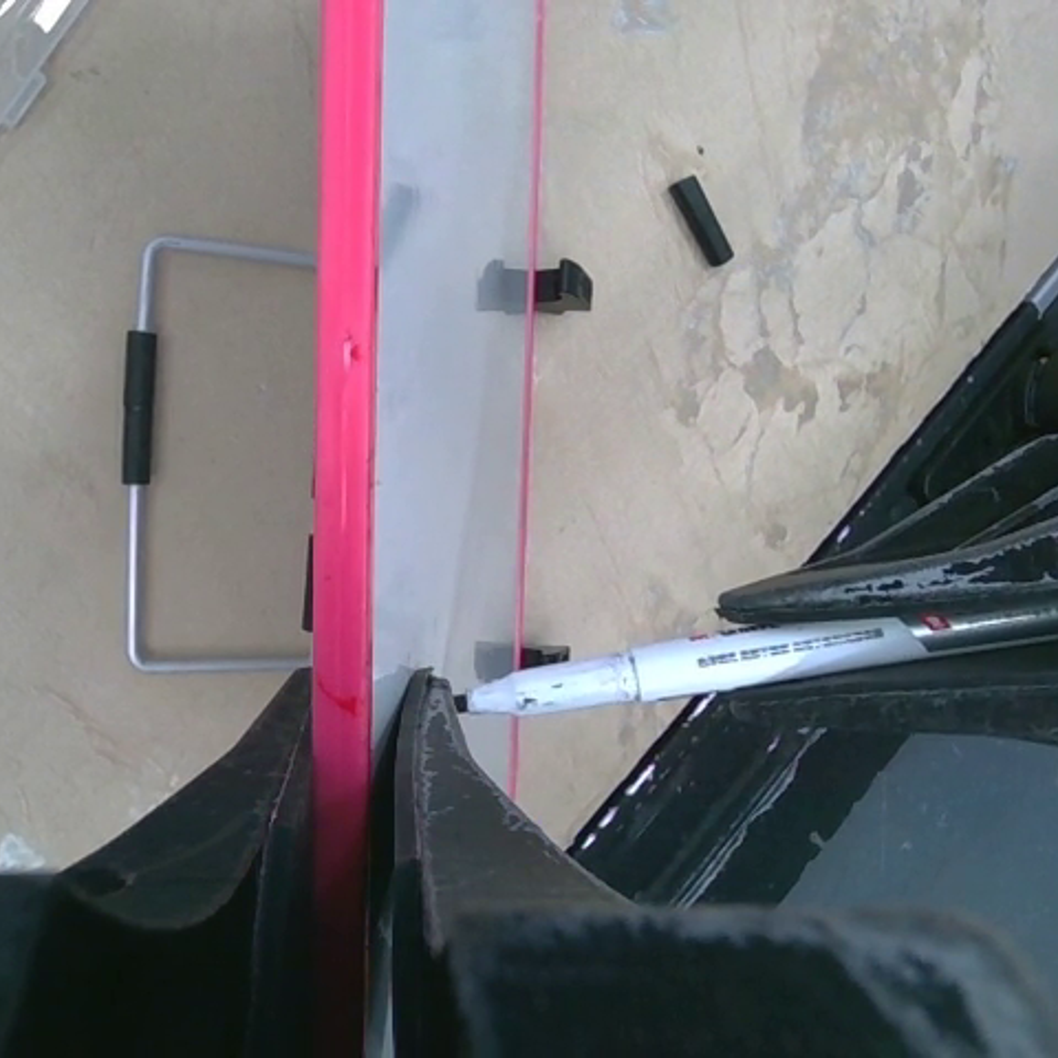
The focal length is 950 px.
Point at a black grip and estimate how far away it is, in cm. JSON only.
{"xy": [137, 364], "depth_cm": 32.5}
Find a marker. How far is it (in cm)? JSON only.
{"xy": [735, 660], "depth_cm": 15.5}
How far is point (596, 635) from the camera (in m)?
0.416
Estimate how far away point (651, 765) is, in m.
0.433
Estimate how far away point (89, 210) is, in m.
0.319
